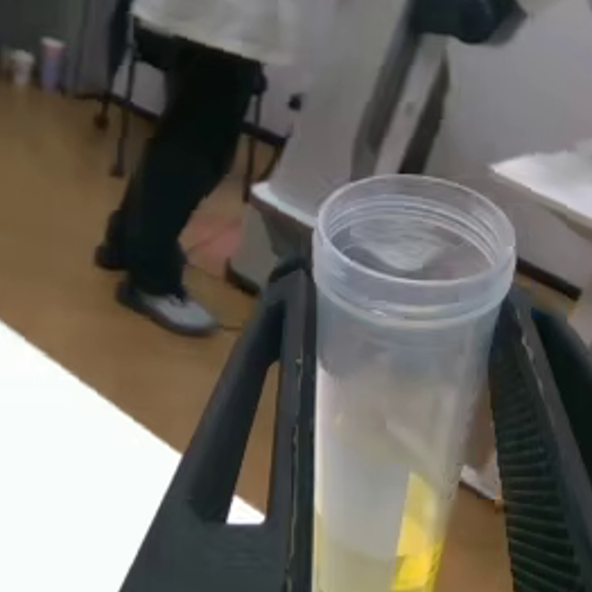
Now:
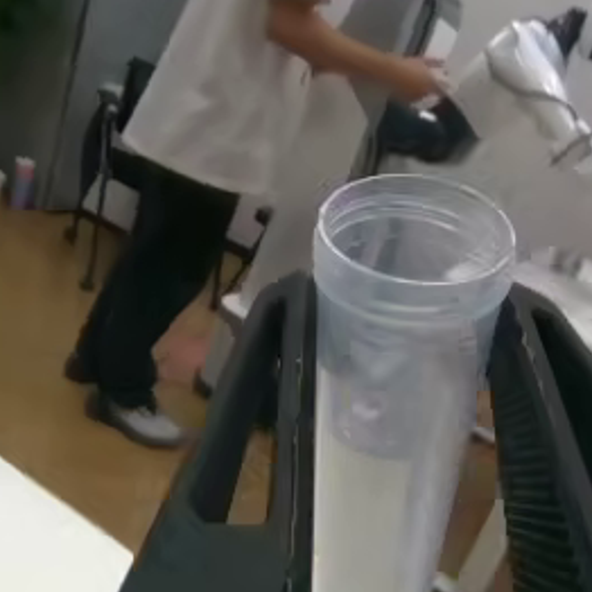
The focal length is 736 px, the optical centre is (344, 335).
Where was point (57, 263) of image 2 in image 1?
[87, 149]
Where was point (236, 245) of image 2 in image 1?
[269, 133]
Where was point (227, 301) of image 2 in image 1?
[258, 190]
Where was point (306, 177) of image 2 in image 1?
[338, 57]
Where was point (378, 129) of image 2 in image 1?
[416, 2]
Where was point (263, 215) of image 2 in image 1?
[296, 102]
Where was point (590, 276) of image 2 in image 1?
out of view
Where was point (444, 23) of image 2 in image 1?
out of view
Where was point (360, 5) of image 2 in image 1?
out of view
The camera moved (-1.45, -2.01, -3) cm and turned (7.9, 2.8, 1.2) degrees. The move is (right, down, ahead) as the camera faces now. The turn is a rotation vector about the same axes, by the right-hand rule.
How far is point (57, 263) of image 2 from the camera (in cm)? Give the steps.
Match in image 1: (87, 149)
Lens distortion: small
Without the rotation = (87, 149) rotated by (-7.9, -2.8, -1.2) degrees = (50, 257)
Shift in x = 50 - 57 = -7 px, too small to triangulate
Estimated depth ≈ 281.6 cm
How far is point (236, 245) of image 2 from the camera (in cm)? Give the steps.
Match in image 1: (269, 133)
Lens distortion: small
Without the rotation = (269, 133) rotated by (-7.9, -2.8, -1.2) degrees = (232, 240)
Shift in y = 240 - 245 = -5 px, too small to triangulate
Estimated depth ≈ 371.9 cm
